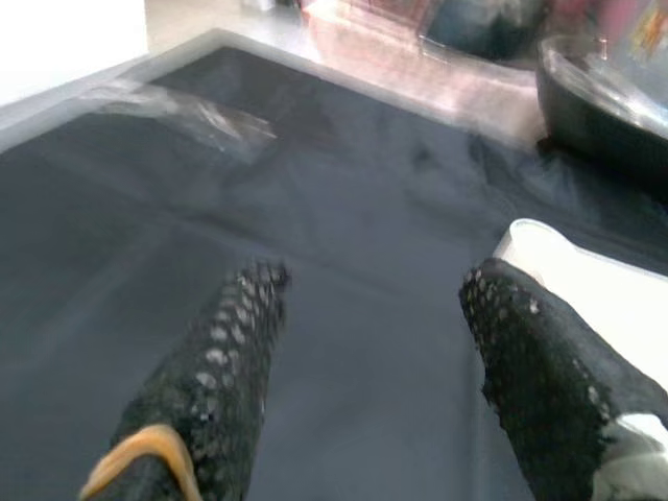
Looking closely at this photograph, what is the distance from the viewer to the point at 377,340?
26.5 centimetres

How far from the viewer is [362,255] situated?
320mm

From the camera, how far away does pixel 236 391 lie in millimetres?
66

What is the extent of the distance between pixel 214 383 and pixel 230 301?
0.70 inches

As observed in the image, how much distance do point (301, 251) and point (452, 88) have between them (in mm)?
688

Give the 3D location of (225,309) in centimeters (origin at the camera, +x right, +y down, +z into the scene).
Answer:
(-1.9, 1.1, 7.5)

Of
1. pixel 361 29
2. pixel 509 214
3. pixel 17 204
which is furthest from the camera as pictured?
pixel 361 29

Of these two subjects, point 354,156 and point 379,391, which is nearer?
point 379,391

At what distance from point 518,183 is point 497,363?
0.434 metres

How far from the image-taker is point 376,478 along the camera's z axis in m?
0.205

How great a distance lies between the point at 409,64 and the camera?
2.789 ft

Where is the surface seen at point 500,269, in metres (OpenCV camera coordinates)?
(0.036, 0.005, 0.089)

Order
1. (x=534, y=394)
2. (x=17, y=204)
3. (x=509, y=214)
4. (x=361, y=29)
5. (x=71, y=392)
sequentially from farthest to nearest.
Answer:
(x=361, y=29), (x=509, y=214), (x=17, y=204), (x=71, y=392), (x=534, y=394)

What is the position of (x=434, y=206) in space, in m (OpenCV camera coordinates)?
(0.095, -0.037, 0.393)

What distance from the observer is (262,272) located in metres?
0.090

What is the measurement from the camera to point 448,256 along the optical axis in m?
0.344

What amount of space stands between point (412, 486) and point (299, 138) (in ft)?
1.065

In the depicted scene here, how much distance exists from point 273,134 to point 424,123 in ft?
0.694

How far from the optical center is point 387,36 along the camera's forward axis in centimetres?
83.8

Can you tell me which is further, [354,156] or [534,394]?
[354,156]

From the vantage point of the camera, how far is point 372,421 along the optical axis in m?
0.226

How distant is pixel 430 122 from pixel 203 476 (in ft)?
1.763

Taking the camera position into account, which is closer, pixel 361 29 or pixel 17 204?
pixel 17 204
